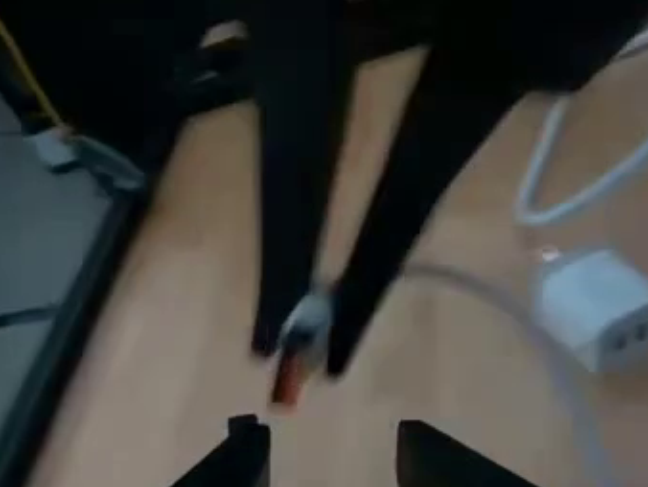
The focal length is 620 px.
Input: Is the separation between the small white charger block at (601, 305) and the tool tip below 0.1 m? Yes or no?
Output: no
